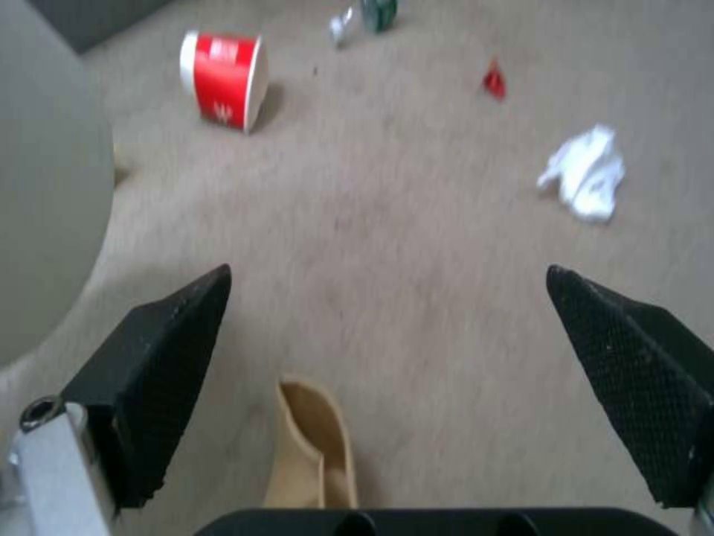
<question>What's the depth of the spot at pixel (365, 257) in this frame? Use mm. Just the number.</question>
<answer>404</answer>
<question>Measure how far the spot at pixel (513, 34) and the spot at pixel (419, 275) are from each other. Use mm. Just the number.</question>
<answer>562</answer>
<question>How far off is the spot at pixel (149, 233) from the spot at pixel (365, 257)? Use mm. Just the number.</question>
<answer>271</answer>
<question>Which is farther from the spot the photo was taken from, the spot at pixel (553, 333) or the spot at pixel (175, 126)?</question>
<answer>spot at pixel (175, 126)</answer>
